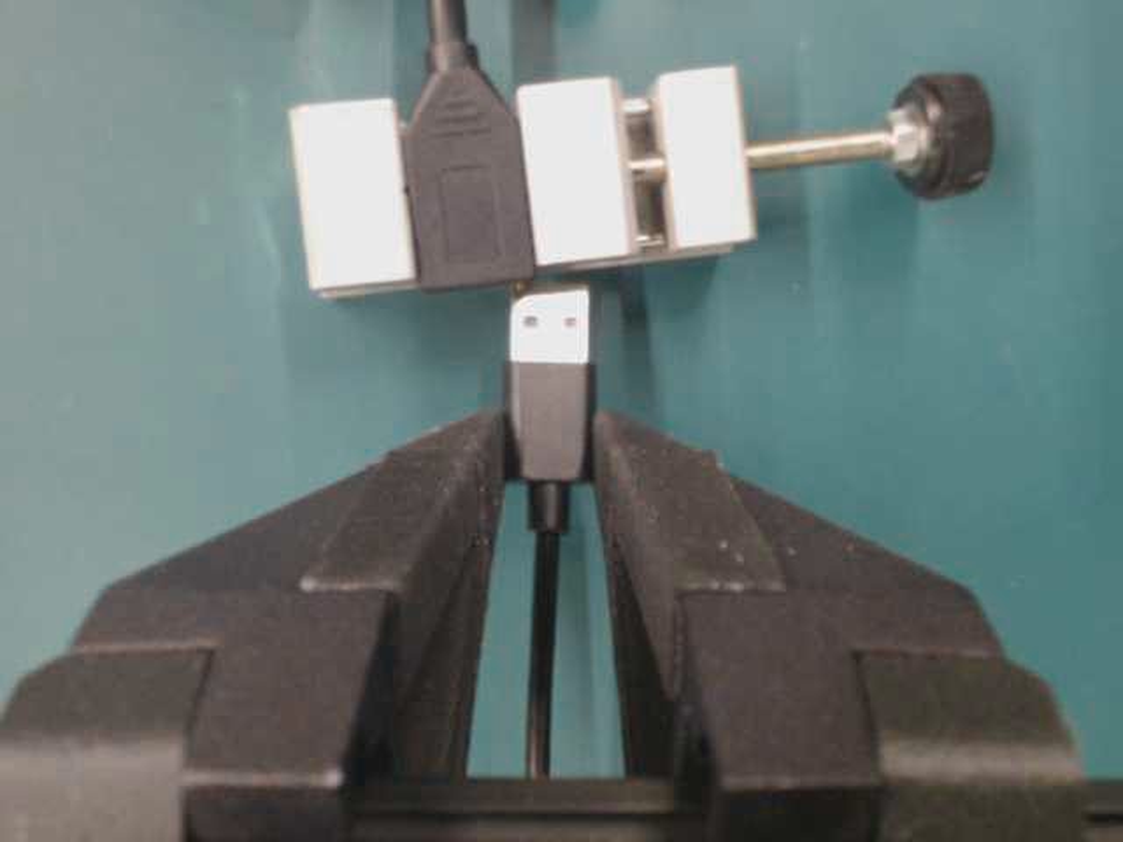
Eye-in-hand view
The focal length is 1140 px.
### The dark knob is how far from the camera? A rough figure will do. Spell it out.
One hundred seventy-three millimetres.

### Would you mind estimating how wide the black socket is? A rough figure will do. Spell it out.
Seventeen millimetres.

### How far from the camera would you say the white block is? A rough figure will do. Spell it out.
One hundred sixty-five millimetres.

